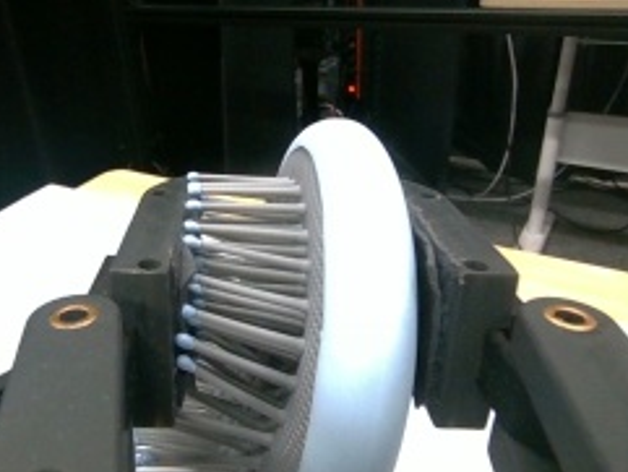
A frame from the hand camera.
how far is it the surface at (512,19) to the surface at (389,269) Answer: Approximately 105 cm.
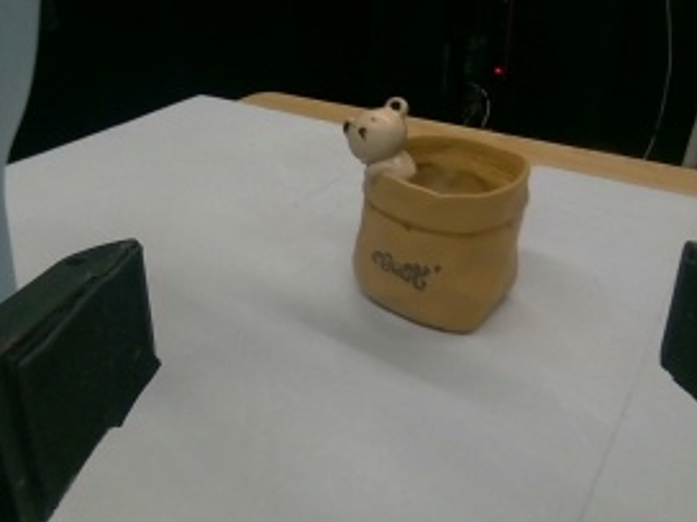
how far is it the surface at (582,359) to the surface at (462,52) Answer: Approximately 180 cm.
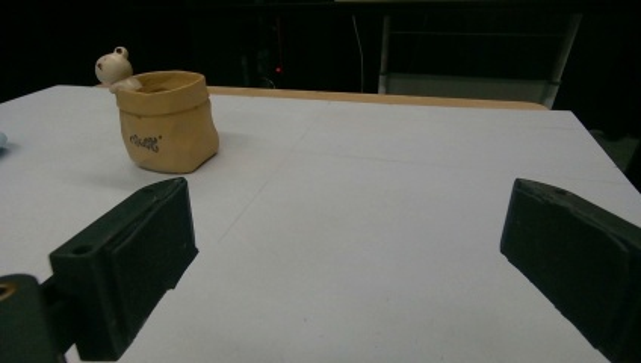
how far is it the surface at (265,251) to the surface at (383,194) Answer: Approximately 10 cm.
